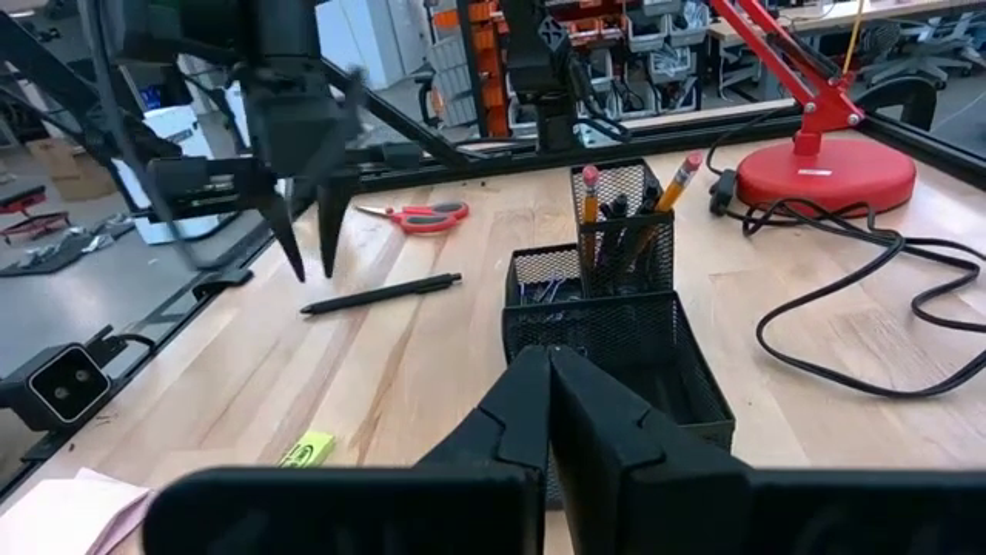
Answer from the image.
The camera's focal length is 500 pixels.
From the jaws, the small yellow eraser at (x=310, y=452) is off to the left as seen in the photo.
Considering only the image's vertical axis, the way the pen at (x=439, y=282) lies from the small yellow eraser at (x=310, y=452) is up.
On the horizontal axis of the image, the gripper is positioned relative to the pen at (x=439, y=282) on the right.
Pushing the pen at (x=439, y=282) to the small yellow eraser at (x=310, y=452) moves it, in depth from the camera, closer
